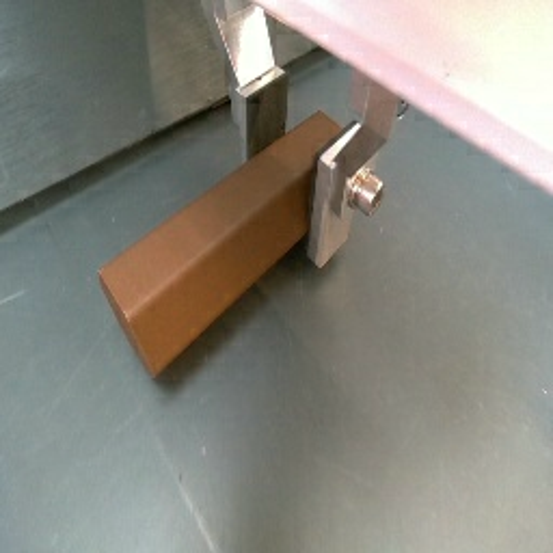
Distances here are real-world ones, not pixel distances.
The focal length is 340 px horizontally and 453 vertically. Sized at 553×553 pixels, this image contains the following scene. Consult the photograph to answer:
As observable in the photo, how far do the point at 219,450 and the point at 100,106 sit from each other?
12.9 centimetres

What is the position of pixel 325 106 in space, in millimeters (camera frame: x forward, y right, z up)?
(205, 34, 78)

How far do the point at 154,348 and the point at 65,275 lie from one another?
0.175 feet

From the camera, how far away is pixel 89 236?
0.148m

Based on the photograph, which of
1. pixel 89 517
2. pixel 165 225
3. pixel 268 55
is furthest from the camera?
pixel 268 55

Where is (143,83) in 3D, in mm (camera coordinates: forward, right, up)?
(166, -62, 73)

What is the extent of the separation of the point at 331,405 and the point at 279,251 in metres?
0.052

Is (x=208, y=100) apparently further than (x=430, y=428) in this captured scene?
Yes

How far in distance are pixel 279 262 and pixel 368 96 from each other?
6.1 cm

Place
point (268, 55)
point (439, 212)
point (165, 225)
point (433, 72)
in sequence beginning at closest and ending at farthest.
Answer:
point (433, 72) → point (165, 225) → point (268, 55) → point (439, 212)

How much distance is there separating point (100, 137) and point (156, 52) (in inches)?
1.70

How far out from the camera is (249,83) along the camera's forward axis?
0.144 meters

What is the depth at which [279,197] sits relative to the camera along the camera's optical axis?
13.3 centimetres

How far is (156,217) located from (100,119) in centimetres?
4.4

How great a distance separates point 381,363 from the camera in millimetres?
128

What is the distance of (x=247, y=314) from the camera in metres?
0.134

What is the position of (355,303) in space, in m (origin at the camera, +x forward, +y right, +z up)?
(0.140, 0.035, -0.008)

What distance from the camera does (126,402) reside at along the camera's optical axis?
11.5 centimetres

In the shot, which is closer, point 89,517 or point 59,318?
point 89,517

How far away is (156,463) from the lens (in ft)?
0.351

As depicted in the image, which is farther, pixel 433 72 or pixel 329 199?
pixel 329 199

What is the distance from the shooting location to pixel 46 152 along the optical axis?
147 mm

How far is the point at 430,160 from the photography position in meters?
0.187
